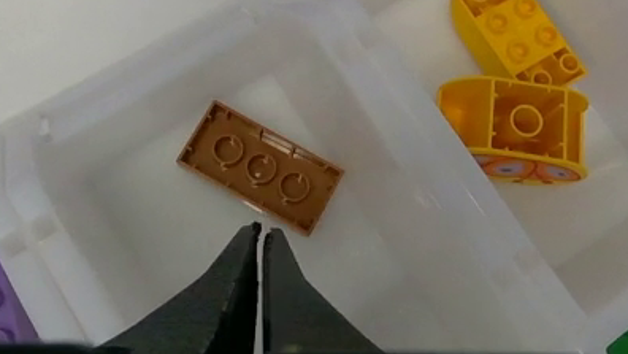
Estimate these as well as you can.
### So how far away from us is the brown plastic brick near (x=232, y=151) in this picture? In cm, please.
around 26.7 cm

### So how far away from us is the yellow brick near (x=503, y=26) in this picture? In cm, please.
around 27.7 cm

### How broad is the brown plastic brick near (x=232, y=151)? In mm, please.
around 30 mm

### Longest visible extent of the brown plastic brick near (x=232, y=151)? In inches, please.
around 2.5 in

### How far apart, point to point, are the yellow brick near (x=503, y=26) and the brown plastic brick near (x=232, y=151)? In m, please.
around 0.133 m

